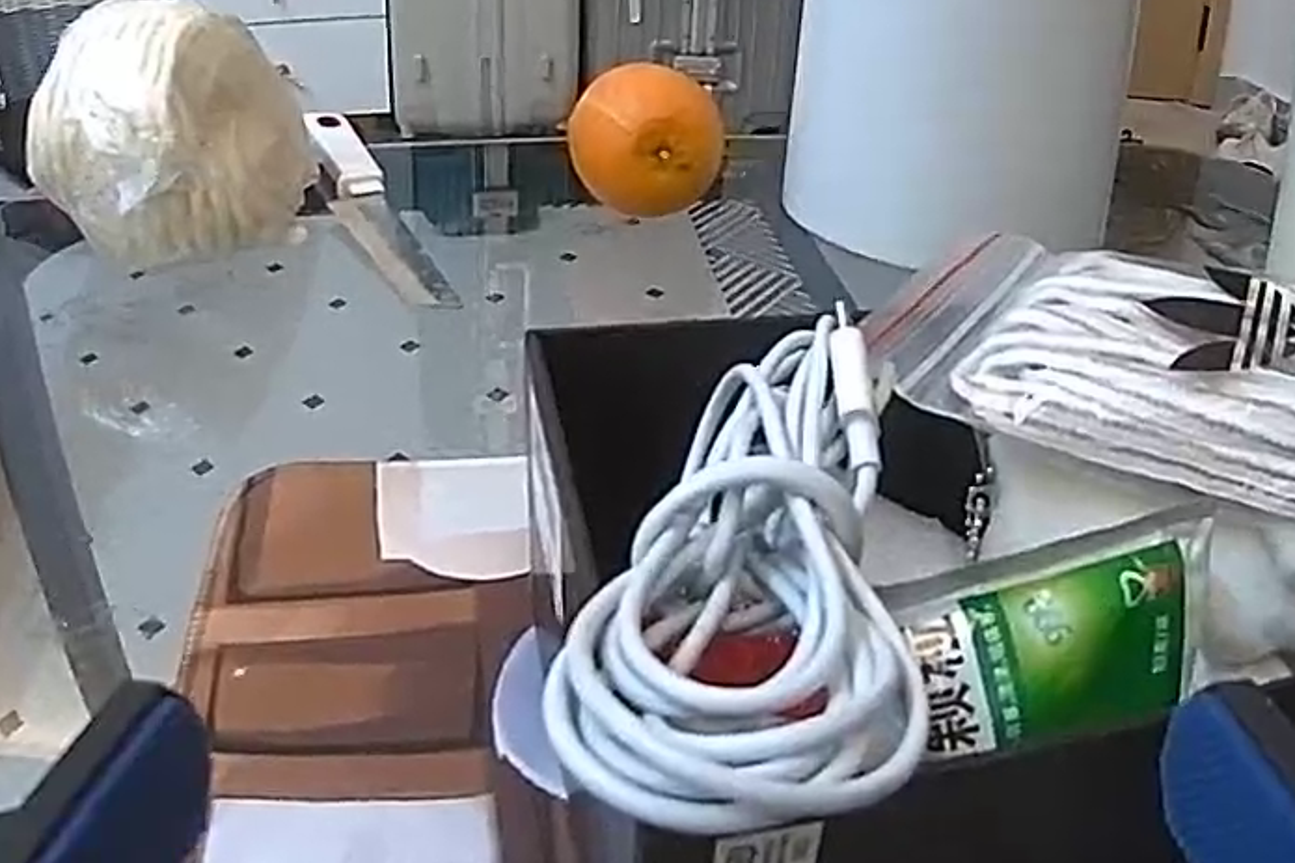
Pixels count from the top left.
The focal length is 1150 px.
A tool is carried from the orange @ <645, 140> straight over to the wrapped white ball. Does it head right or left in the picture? Left
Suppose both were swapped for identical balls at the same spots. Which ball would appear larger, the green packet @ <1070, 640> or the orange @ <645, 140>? The green packet
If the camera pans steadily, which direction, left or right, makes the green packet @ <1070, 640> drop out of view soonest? Left
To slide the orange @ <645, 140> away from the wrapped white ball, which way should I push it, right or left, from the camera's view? Right
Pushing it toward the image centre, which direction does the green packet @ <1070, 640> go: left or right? Left
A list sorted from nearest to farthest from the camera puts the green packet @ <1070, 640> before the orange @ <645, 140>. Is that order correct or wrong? Correct
